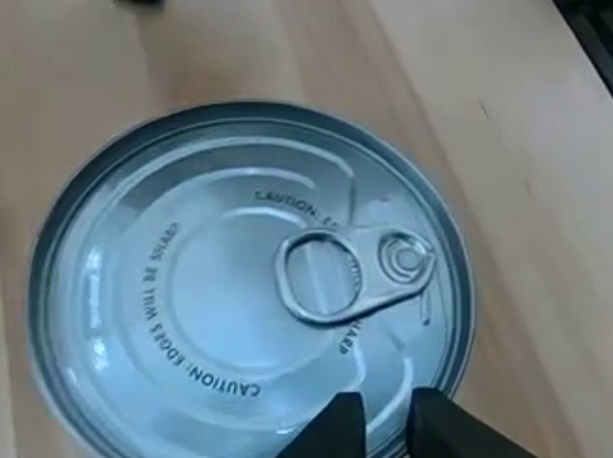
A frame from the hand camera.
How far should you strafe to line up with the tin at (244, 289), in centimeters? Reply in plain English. Best guess: 2.7 cm to the left.
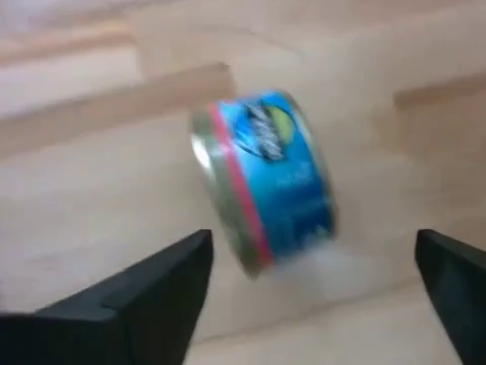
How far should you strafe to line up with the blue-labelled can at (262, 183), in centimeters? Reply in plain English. Best guess: 1.9 cm to the left.
